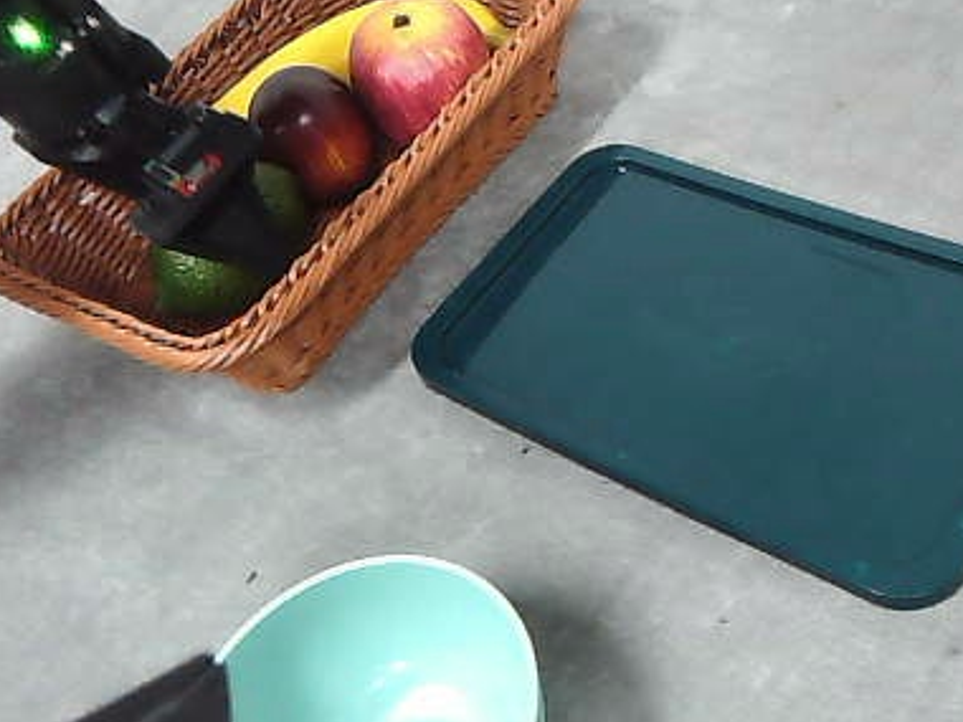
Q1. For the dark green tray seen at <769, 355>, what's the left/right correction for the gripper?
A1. Right 5.0 cm

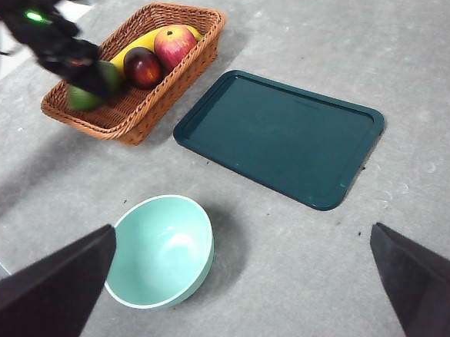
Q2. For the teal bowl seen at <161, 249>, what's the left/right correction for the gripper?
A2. Left 9.5 cm

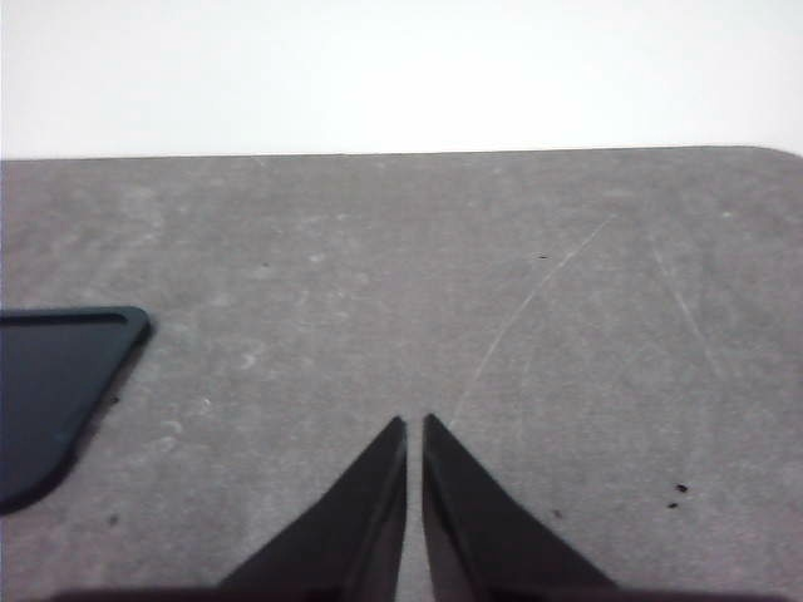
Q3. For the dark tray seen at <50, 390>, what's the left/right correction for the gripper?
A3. Left 20.2 cm

